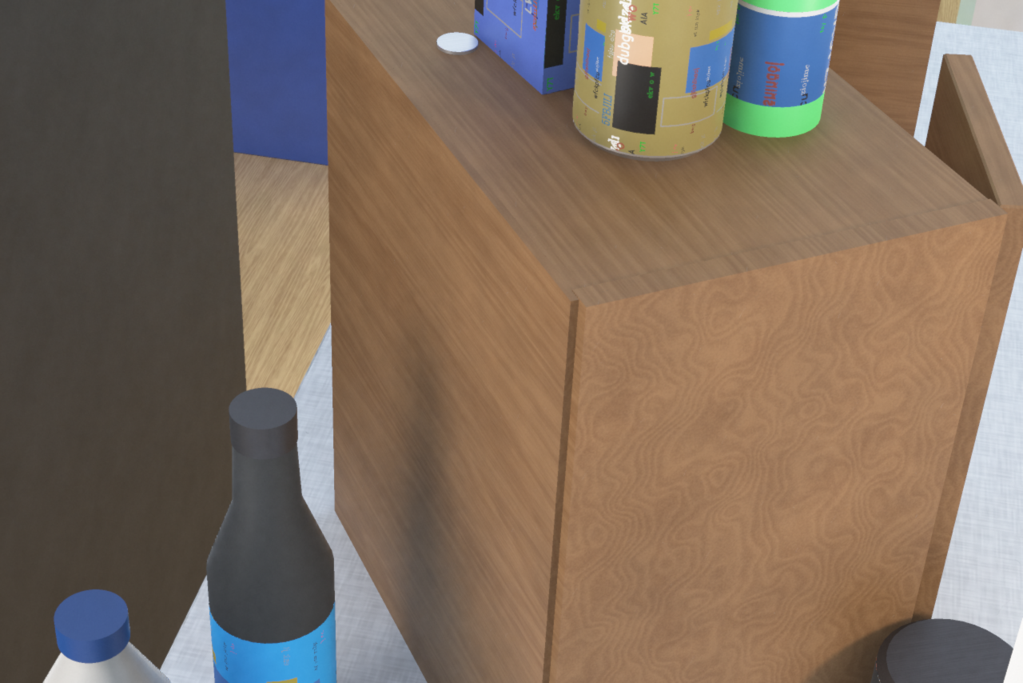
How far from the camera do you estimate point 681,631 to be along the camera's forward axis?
825mm

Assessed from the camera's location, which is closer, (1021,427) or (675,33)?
(675,33)

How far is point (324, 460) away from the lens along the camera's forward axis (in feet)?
3.733

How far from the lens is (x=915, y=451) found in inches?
32.36

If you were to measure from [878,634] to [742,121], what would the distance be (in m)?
0.267

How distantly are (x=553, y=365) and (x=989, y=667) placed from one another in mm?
292

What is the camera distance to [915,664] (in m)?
0.864

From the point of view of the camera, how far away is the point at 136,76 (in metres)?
1.620

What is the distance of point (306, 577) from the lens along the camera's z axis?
84.0 cm

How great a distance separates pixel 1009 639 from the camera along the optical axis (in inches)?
40.76

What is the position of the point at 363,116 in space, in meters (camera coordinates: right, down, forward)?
(-0.072, -0.109, 0.885)

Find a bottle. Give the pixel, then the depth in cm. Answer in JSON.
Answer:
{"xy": [270, 557], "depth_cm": 83.0}

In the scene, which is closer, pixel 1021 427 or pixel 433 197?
pixel 433 197

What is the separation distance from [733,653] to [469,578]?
13.1cm

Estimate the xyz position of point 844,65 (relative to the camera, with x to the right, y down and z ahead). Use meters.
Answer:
(0.183, -0.151, 1.000)

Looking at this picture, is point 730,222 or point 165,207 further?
point 165,207

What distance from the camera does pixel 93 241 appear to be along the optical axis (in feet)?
5.177

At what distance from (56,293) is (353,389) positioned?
0.591 meters
